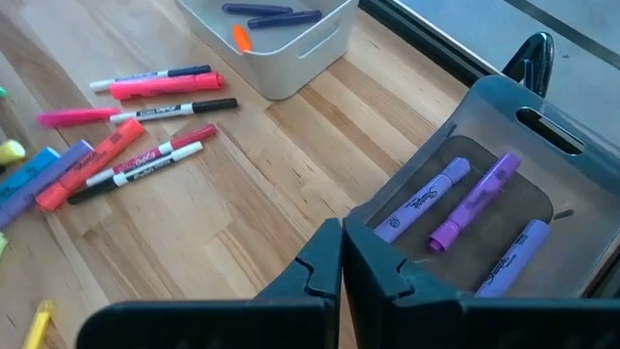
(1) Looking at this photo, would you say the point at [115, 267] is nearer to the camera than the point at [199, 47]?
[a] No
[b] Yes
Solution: b
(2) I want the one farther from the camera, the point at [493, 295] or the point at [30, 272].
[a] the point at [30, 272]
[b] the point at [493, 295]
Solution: a
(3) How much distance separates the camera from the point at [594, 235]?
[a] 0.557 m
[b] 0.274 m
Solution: b
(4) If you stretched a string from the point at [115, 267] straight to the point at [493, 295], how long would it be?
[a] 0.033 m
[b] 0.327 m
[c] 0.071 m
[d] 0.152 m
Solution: b
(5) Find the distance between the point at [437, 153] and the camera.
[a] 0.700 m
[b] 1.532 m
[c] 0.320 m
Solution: c
